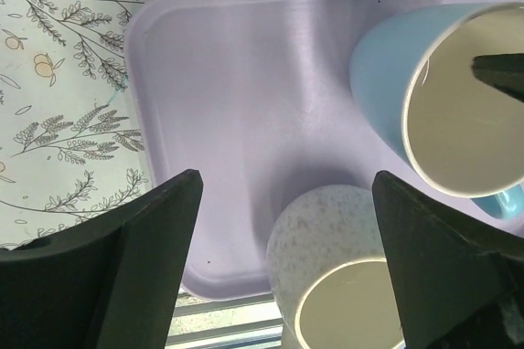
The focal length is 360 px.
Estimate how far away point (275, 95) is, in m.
0.23
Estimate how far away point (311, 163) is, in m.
0.26
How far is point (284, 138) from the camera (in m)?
0.25
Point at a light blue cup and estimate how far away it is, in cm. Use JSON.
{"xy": [468, 138], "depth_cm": 17.8}
